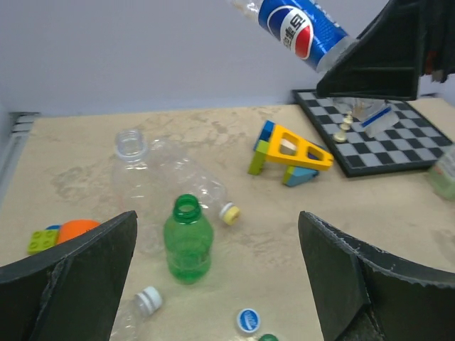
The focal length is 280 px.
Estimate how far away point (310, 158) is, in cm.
53.8
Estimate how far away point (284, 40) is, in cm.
26.1
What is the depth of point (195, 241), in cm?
31.2
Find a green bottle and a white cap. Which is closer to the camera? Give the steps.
Green bottle: pixel (188, 231), depth ≈ 30.2 cm
White cap: pixel (149, 300), depth ≈ 34.4 cm
Compare the depths: 30.2 < 34.4
Closer to the camera: green bottle
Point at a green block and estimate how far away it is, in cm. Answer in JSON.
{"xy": [43, 241], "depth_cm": 37.0}
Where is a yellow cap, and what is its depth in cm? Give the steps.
Location: (231, 214)
Edge pixels: (225, 222), (238, 209)
Size in pixels = √((238 − 225)² + (222 − 209)²) = 18 px
True size ≈ 2.8 cm
Distance from the camera = focal length × true size / size in pixels = 280 × 2.8 / 18 = 43.6 cm
